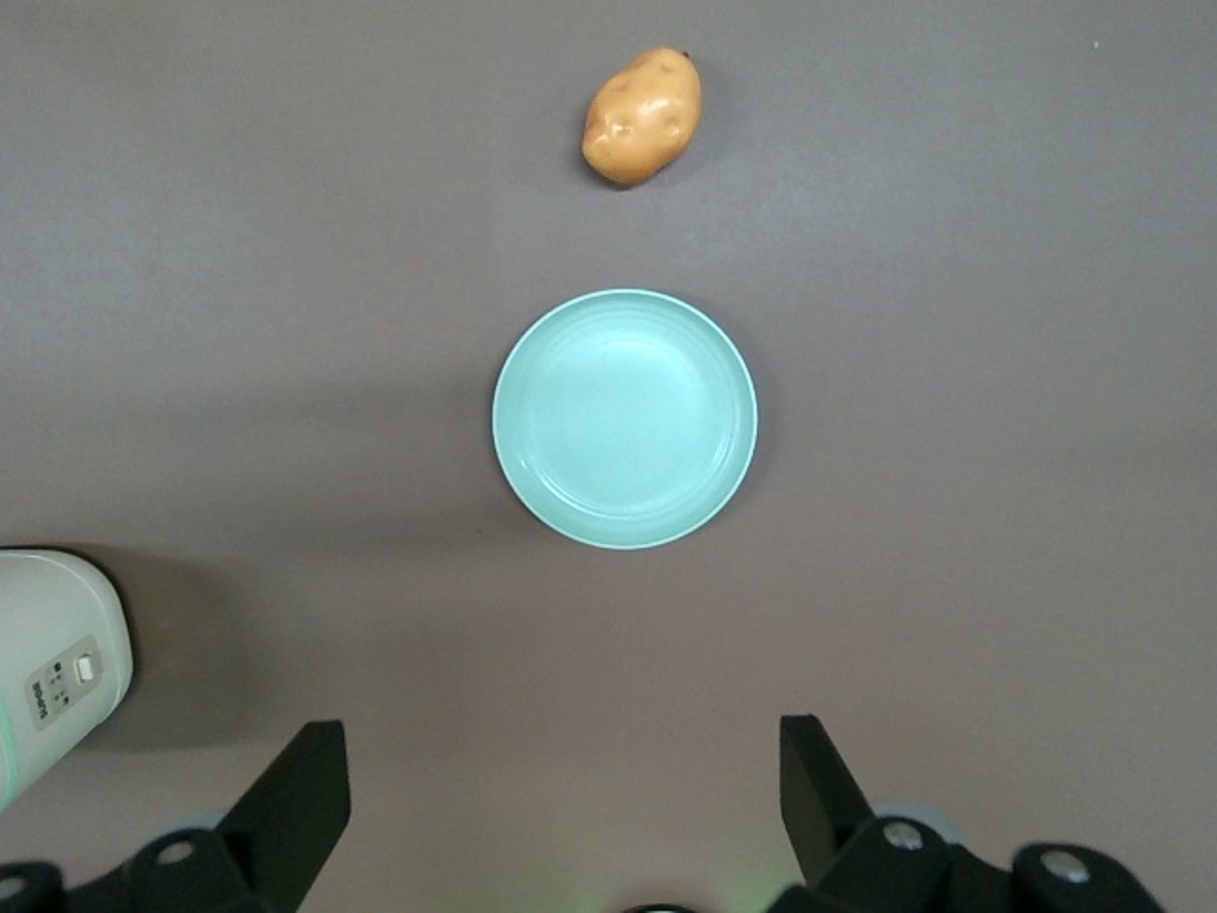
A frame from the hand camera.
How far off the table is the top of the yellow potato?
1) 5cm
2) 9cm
1
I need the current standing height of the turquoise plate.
2cm
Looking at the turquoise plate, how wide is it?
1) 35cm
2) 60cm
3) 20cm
3
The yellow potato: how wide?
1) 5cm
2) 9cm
2
